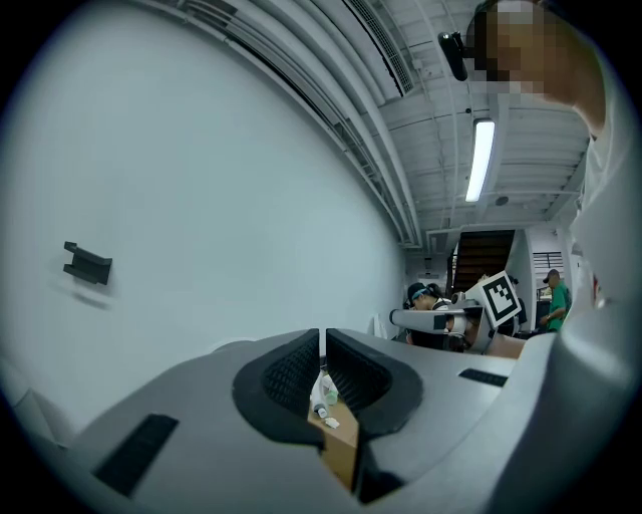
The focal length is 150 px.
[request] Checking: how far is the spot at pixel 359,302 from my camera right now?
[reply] 152cm
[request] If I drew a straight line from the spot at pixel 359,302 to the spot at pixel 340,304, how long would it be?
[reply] 37cm
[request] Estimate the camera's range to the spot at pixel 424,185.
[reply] 185cm
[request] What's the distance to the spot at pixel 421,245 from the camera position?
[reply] 304cm
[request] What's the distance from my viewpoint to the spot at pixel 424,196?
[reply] 204cm
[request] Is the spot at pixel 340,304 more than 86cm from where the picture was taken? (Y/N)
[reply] Y
